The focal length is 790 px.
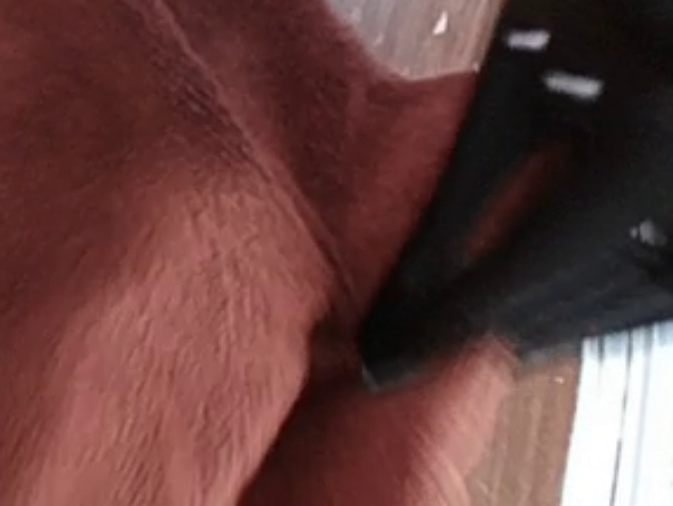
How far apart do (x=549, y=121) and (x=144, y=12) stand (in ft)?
0.25

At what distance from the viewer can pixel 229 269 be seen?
0.439 ft

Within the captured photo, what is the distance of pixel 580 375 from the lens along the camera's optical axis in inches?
10.59

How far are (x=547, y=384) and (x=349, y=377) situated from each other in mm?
121

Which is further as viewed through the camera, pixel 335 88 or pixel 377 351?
pixel 335 88

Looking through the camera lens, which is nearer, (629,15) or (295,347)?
(629,15)

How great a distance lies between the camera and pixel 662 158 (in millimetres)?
98

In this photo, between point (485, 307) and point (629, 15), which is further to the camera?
point (485, 307)

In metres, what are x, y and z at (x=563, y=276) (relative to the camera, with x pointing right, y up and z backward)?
(0.035, -0.004, -0.117)

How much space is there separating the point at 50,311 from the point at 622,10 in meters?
0.09

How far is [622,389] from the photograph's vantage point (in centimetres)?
30.2

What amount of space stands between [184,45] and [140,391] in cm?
6.0

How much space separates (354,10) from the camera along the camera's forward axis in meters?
0.19

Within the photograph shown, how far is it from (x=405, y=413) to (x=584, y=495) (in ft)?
0.51

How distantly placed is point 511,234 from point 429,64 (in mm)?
107

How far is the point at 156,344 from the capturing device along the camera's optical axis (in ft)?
0.40

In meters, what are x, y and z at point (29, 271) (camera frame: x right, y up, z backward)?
(-0.044, -0.003, -0.109)

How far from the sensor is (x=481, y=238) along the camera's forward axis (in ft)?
0.47

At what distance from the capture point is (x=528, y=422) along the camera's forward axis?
23.3 cm

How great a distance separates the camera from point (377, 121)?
0.17 m

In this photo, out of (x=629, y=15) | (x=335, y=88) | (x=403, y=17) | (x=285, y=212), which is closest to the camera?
(x=629, y=15)

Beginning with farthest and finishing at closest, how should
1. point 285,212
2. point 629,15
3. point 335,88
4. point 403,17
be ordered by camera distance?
point 403,17 > point 335,88 > point 285,212 > point 629,15

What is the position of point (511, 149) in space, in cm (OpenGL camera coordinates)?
(3.2, 1.9, -14.4)
